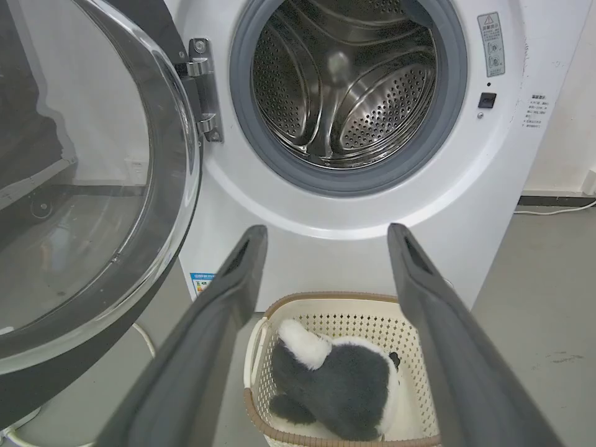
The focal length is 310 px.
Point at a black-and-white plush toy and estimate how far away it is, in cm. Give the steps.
Position in the image: (333, 373)
Opposite edges: (271, 366), (396, 400)
Size in pixels = √((396 - 271)² + (400 - 366)²) = 130 px
Real size ≈ 20.7 cm
Distance = focal length × real size / size in pixels = 310 × 20.7 / 130 = 49.4 cm
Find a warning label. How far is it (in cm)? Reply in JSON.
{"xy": [488, 19], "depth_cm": 38.7}
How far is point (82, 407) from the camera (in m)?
0.507
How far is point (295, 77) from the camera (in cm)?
74.6
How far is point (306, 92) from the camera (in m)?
0.772
